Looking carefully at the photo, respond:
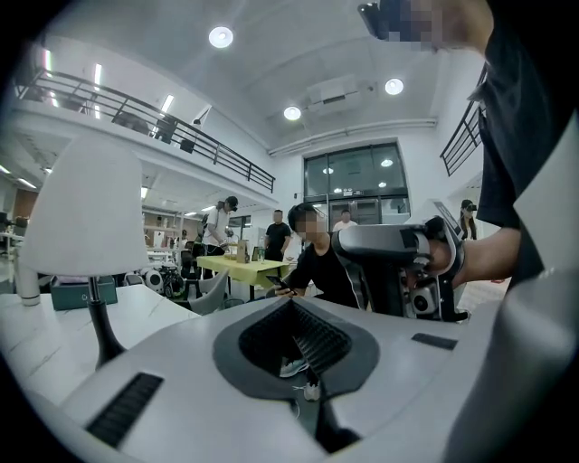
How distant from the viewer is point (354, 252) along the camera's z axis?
0.378 ft

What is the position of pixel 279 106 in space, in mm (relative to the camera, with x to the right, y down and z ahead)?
(-370, -4290, 3764)

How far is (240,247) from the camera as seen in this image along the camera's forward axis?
1.527 meters

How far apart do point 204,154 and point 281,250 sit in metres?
3.084

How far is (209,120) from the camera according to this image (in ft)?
9.647

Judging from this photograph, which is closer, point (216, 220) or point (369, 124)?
point (216, 220)

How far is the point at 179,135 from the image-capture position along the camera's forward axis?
2337mm

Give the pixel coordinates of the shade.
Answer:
(86, 212)

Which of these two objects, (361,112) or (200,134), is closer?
(200,134)

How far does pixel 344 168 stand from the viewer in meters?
4.406

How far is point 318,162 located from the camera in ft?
16.158

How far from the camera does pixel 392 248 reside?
0.108 metres

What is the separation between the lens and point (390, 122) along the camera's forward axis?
3039 mm

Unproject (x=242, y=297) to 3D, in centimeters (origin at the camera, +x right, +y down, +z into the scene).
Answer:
(-82.5, 116.0, 215.3)

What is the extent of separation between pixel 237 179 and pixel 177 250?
2388 mm

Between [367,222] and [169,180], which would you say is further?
[367,222]

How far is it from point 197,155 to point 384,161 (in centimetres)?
551.7

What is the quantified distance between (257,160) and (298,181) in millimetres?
1721
